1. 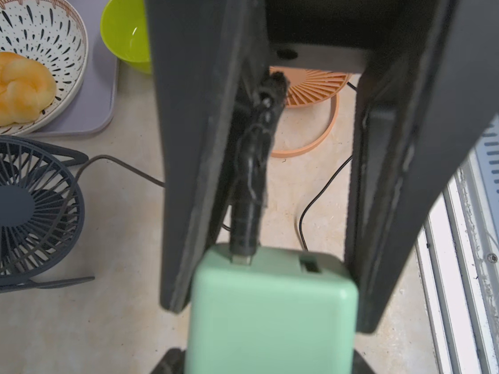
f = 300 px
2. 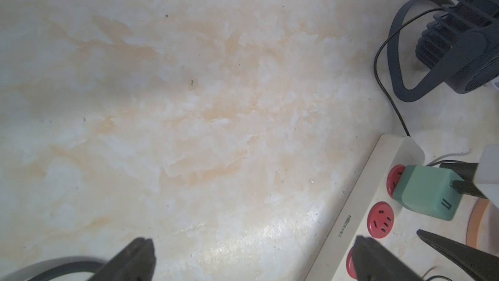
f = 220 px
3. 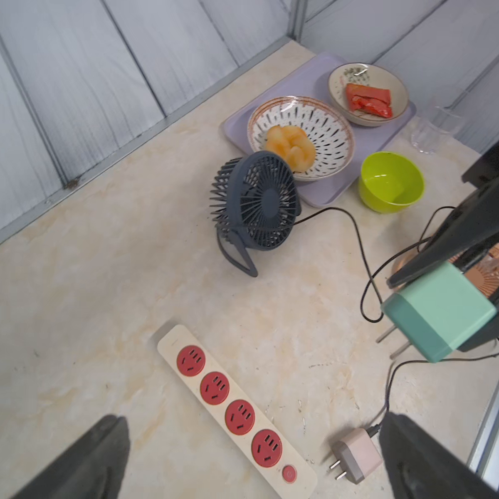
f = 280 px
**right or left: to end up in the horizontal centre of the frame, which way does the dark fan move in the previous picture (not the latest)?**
Left.

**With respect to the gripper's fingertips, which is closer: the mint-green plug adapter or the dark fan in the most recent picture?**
The mint-green plug adapter.

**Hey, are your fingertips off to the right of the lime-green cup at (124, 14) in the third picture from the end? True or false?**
True.

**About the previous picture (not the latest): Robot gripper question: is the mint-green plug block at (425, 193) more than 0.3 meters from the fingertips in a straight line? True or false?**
False.

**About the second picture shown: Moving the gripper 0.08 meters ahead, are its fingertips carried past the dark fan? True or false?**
False.

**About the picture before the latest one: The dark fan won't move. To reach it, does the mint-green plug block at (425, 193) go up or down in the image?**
Up.

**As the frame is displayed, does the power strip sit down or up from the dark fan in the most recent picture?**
Down.

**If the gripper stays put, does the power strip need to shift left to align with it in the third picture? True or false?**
True.

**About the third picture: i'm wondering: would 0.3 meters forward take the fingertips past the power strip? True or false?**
True.

